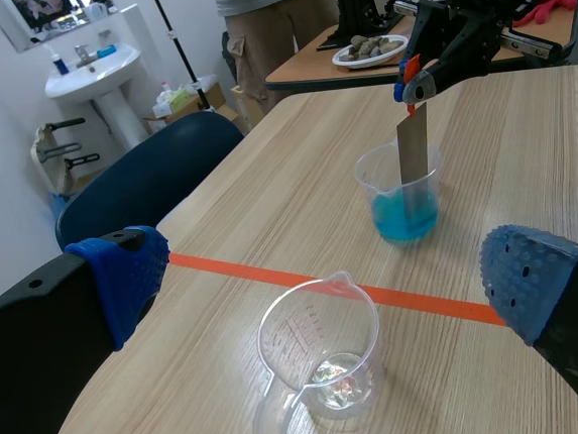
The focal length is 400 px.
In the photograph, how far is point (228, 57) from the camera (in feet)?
8.609

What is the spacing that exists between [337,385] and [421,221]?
229 mm

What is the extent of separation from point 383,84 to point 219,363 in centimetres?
67.9

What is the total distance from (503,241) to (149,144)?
76.2 centimetres

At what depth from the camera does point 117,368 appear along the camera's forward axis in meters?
0.441

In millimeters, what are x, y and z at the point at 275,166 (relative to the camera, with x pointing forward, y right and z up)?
(690, -23, 88)

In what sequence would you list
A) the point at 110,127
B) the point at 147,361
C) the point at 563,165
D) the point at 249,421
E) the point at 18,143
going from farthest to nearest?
the point at 110,127 → the point at 18,143 → the point at 563,165 → the point at 147,361 → the point at 249,421

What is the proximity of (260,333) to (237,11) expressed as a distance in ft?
3.943

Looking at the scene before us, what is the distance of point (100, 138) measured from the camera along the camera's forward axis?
2499mm

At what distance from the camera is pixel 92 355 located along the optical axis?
8.6cm

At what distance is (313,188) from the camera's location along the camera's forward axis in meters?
0.602

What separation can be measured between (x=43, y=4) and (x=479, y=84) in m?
2.442

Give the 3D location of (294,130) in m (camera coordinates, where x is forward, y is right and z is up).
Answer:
(0.777, 0.010, 0.168)

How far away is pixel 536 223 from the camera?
0.417m

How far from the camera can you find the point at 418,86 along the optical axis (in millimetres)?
334

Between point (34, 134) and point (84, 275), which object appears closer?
point (84, 275)

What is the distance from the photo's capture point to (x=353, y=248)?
47.4 cm

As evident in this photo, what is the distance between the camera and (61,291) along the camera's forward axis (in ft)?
0.253

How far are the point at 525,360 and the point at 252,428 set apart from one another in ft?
0.763

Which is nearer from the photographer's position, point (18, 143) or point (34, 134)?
point (18, 143)

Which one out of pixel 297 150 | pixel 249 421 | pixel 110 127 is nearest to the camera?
pixel 249 421

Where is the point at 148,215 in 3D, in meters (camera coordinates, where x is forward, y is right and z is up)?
(0.734, -0.259, 0.003)

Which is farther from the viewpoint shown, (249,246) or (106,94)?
(106,94)
